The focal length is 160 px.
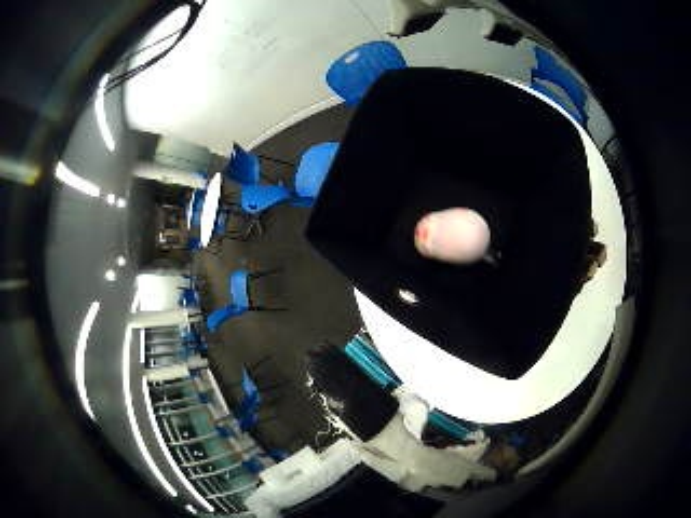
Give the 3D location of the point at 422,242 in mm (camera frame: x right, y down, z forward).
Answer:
(146, -23, 283)

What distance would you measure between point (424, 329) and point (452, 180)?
1.198 feet

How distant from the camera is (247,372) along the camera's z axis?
169.6 centimetres

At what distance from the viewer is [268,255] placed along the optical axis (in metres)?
2.115

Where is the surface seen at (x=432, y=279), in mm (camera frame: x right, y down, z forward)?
(204, 55, 341)

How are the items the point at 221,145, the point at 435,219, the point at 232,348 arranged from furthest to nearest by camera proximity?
the point at 232,348
the point at 221,145
the point at 435,219

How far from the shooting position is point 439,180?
13.25 inches

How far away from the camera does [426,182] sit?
354mm

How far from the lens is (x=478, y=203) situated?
287 millimetres

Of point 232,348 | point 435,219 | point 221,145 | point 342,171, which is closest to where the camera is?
point 342,171

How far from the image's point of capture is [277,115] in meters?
1.944

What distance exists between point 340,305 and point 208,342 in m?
5.311

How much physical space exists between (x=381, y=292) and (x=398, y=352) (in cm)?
34.0

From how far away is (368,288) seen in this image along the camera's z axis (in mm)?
155

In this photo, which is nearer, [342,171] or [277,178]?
[342,171]

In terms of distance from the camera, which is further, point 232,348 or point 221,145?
point 232,348

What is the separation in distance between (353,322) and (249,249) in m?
2.076

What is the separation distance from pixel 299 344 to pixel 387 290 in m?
1.964

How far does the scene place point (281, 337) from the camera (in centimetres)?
191.7

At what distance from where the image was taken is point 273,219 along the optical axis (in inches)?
83.13

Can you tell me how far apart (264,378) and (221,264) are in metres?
2.650

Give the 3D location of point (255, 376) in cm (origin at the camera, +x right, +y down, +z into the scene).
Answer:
(-167.7, 232.1, 238.7)

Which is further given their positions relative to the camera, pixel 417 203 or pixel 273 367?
pixel 273 367
